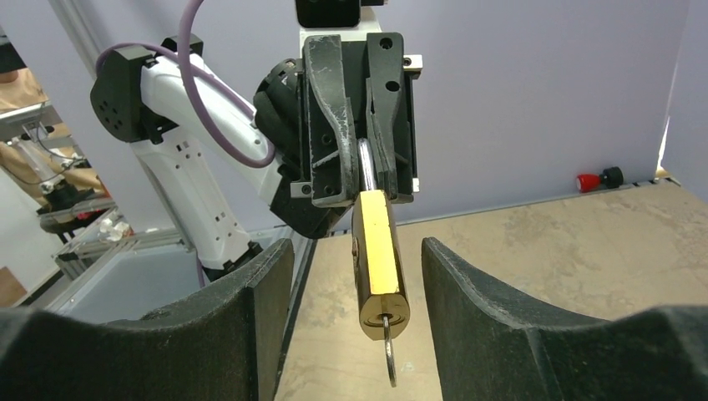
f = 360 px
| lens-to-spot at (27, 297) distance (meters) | 2.458 |
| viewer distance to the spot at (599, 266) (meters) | 0.543 |
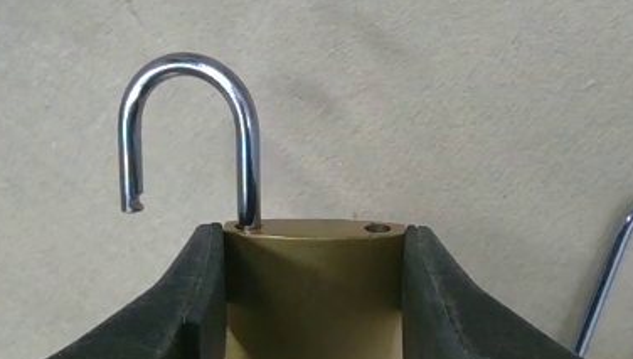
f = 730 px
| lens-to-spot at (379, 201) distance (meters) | 0.196 |
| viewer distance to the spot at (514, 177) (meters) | 0.190 |
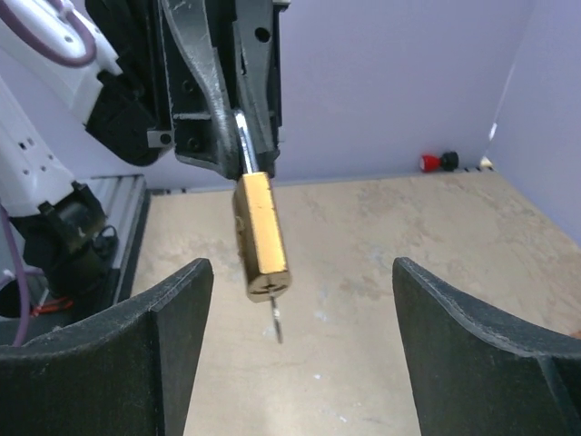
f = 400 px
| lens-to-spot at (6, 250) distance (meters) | 0.604 |
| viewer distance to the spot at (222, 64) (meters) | 0.191 |
